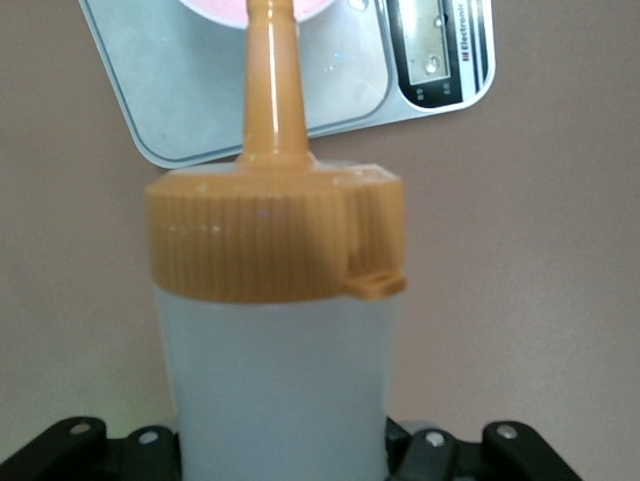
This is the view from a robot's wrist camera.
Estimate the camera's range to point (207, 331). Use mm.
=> 78 mm
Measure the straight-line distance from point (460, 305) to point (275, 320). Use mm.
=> 260 mm
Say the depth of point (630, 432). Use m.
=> 0.341 m
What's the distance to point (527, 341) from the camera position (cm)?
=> 31.8 cm
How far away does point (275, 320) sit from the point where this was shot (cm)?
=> 7.6 cm
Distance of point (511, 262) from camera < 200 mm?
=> no
